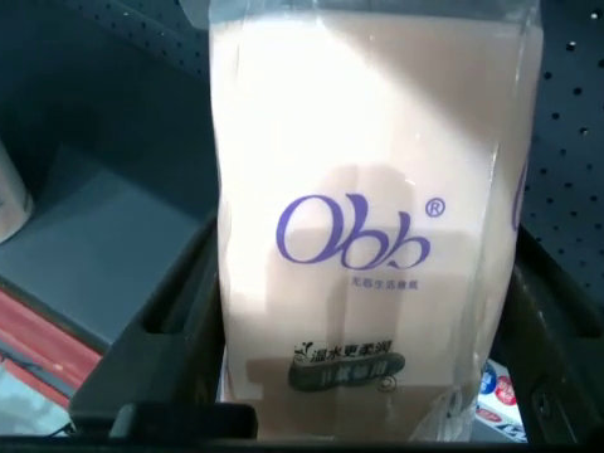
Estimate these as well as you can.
The spot at pixel (337, 259) sits seventy-six millimetres from the camera.
Taking depth into account, the spot at pixel (277, 344) and the spot at pixel (428, 59) are fifty-nine millimetres apart.
The photo places the spot at pixel (521, 271) at a depth of eighty-nine millimetres.
